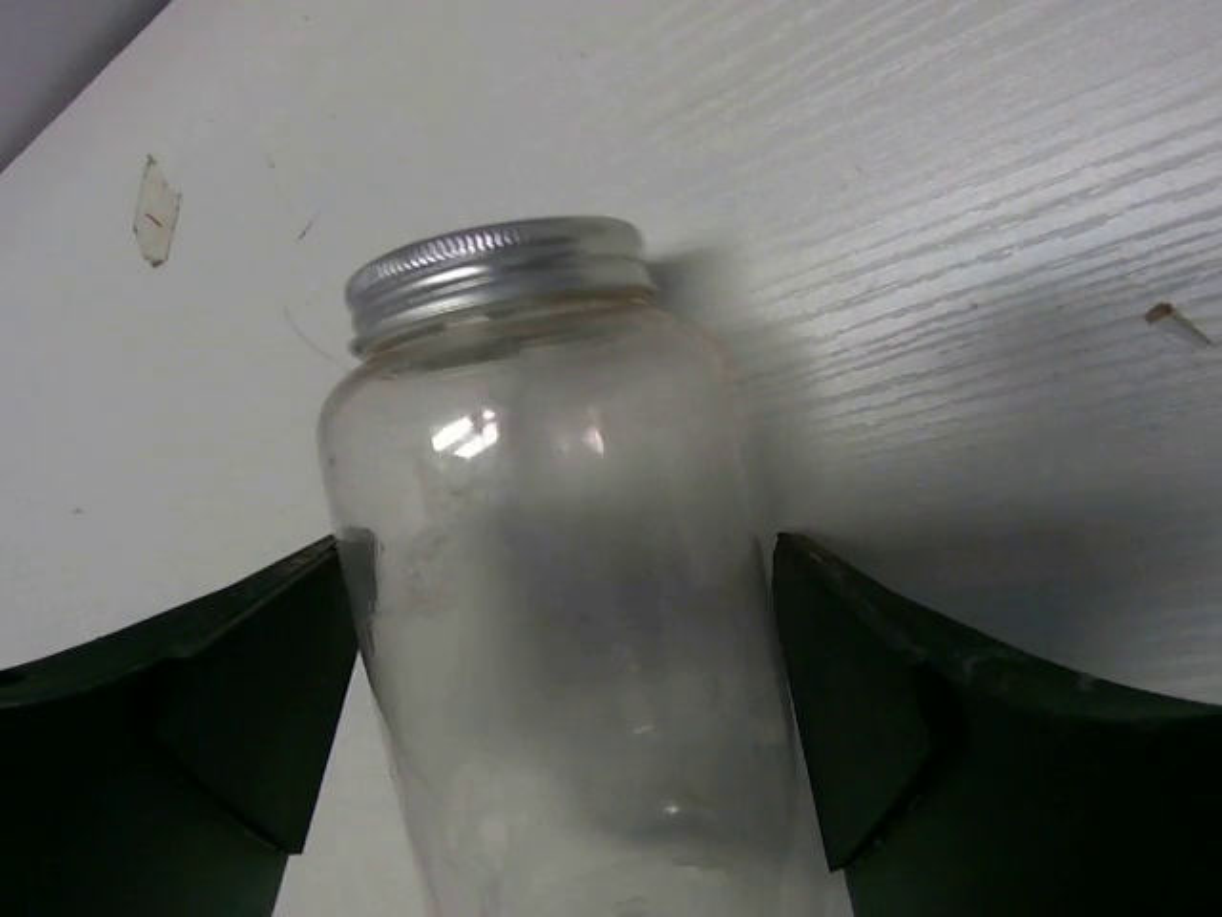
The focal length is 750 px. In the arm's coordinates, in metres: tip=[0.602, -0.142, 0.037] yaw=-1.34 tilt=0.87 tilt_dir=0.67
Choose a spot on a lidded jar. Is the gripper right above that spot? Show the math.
Lidded jar: at (554, 535)
Going straight down, the gripper lands at: (569, 550)
Gap right in the image ≈ 0.016 m
Gap up in the image ≈ 0.011 m
Image right, in the arm's axes = (cos(yaw), sin(yaw)) = (cos(-1.34), sin(-1.34)) = (0.229, -0.973)
Image up, in the arm's axes = (-sin(yaw), cos(yaw)) = (0.973, 0.229)
Move = gap right × image right + gap up × image up = 0.016 × (0.229, -0.973) + 0.011 × (0.973, 0.229) = (0.014, -0.013) m
Target = tip + move = (0.602, -0.142) + (0.014, -0.013) = (0.616, -0.155) m
Length of the move = √(0.014² + (-0.013)²) = 0.019 m
Lined up (within 0.02 m)? 0.019 < 0.02, so yes
